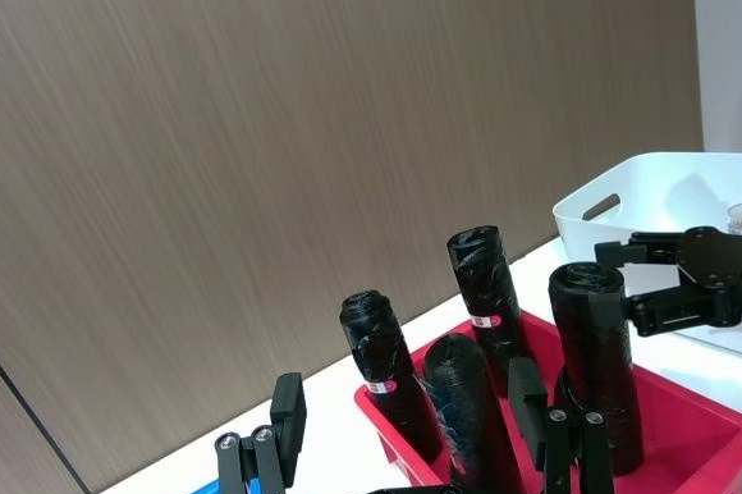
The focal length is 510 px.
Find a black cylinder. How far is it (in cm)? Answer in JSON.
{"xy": [586, 291], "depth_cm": 31.8}
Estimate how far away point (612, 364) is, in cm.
33.4
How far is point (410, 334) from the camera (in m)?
0.628
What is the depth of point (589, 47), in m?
0.706
